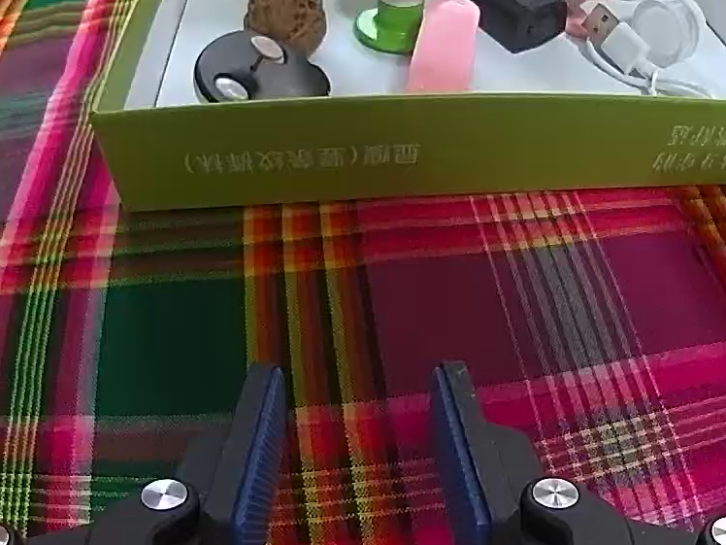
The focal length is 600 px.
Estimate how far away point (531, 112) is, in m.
0.139
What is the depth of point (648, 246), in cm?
15.4
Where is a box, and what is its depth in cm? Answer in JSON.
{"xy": [454, 151], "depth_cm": 14.9}
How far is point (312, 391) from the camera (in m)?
0.128
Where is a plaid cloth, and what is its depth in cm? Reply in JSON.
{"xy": [163, 345], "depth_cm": 13.5}
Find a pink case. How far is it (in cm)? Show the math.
Position in the image: (445, 44)
Edge pixels: (416, 41), (475, 53)
Span in the image = sqrt((475 - 416)^2 + (53 - 41)^2) = 60 px
True span ≈ 1.8 cm
Distance = focal length * true span / span in the image = 600 * 1.8 / 60 = 18.0 cm
